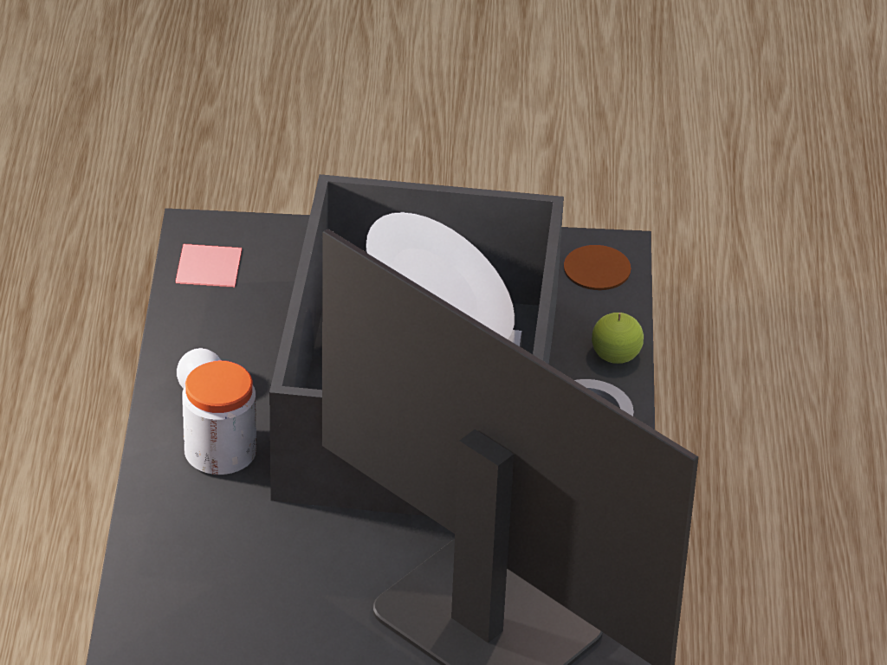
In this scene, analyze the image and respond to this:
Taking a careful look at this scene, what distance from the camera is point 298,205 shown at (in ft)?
17.083

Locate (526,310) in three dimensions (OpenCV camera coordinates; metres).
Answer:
(0.103, -0.028, 3.781)

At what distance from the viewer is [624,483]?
3.075 metres

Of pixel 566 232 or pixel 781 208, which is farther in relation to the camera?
pixel 781 208

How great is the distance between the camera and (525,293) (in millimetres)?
3779

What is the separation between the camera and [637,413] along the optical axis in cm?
364.9

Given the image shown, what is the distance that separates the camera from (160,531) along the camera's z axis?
3.475 m

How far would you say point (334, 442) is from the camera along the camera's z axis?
3.414m

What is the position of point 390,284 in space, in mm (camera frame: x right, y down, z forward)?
(-56, -51, 3190)

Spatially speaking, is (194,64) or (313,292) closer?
(313,292)

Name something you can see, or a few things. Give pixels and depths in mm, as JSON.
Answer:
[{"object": "plate", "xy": [443, 267], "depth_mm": 3620}, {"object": "tile", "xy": [209, 265], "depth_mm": 3831}]

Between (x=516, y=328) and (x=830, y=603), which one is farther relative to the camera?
(x=830, y=603)

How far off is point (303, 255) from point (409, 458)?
373 millimetres

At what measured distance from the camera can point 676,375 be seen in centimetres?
490.6

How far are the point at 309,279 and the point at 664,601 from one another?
697mm

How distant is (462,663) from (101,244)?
77.04 inches

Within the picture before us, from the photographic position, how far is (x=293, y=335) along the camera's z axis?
348.0 cm

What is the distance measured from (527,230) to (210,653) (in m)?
0.707
